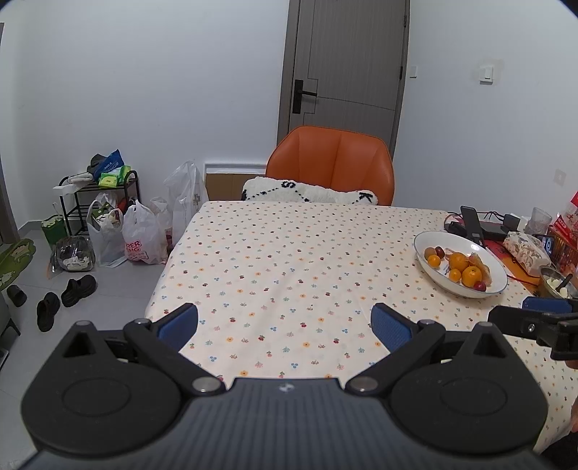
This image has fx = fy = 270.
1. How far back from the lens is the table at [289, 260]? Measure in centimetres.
about 45.3 cm
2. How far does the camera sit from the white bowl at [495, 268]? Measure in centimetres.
about 42.0 cm
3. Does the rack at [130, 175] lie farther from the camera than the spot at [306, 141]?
yes
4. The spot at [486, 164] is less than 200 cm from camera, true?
yes
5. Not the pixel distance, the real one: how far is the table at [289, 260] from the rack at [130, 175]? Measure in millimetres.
about 1726 mm
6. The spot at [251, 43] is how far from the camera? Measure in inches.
about 55.2 in
